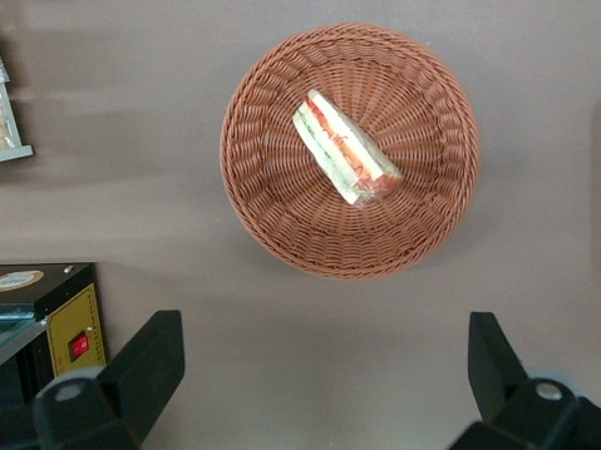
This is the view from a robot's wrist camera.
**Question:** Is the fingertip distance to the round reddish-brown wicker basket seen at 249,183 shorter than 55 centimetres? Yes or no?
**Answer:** Yes.

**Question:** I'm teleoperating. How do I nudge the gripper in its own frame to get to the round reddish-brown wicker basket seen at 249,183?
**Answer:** 12.4 centimetres to the left, 4.1 centimetres down, 41.4 centimetres forward.

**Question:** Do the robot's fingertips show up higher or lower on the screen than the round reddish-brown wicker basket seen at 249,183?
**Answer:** Lower.

